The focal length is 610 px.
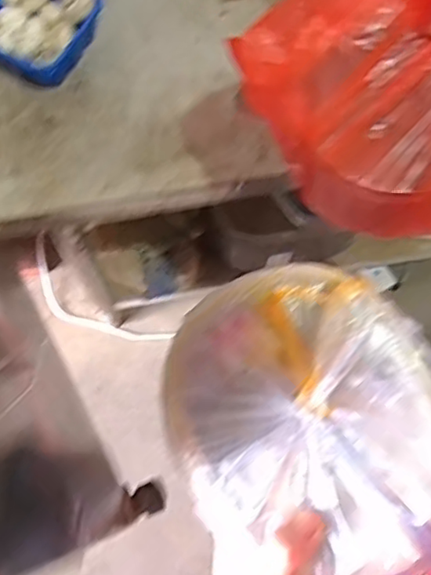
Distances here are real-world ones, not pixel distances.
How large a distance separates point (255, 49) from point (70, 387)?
2.289 ft

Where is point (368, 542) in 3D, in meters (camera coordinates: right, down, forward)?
(0.081, 0.134, 0.316)

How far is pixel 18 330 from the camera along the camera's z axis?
98.1cm

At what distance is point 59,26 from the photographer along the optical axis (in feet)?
2.18

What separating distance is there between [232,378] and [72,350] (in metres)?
0.99

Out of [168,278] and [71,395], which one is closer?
[71,395]

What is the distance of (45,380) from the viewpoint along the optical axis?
39.02 inches

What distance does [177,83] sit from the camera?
69.0 centimetres

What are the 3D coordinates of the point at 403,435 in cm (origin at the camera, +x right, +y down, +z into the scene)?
(10.1, 7.9, 32.6)

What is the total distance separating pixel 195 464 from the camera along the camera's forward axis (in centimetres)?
32.8

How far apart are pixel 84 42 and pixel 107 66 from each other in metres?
0.04

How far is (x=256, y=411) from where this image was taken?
1.067 feet

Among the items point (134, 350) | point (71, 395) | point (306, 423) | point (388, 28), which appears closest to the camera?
point (306, 423)

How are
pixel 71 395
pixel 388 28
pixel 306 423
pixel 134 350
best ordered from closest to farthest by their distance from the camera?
pixel 306 423 < pixel 388 28 < pixel 71 395 < pixel 134 350

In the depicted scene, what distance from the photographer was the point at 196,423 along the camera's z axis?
1.093 feet

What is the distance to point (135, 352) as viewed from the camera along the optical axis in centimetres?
127.7

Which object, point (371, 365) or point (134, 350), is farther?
point (134, 350)

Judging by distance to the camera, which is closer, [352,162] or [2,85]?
[352,162]

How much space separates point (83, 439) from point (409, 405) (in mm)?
759

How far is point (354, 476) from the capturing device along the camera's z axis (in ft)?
1.06

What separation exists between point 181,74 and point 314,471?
50.4 cm

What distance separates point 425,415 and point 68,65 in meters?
0.53

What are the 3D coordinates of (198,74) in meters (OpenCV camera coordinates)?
(-0.019, -0.235, 0.695)
